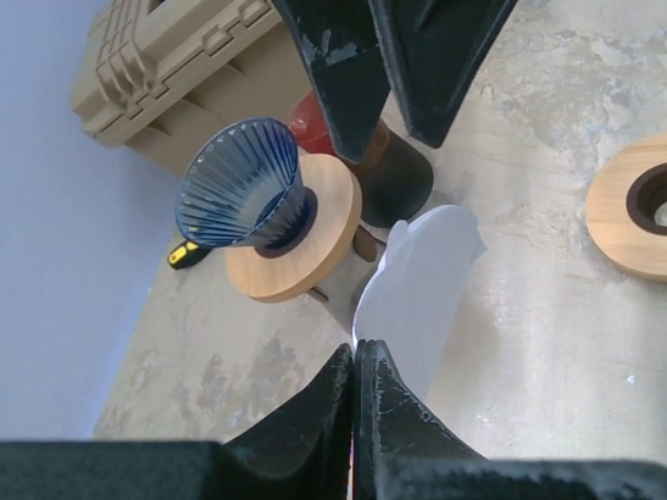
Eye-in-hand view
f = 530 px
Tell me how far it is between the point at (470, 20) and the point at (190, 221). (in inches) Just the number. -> 9.3
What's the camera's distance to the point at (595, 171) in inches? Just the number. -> 16.3
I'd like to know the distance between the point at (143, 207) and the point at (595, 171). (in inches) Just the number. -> 24.0
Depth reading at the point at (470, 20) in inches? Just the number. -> 6.7
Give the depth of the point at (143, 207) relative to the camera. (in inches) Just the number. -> 30.8
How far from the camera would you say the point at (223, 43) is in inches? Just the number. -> 21.6
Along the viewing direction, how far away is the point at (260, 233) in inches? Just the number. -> 12.8
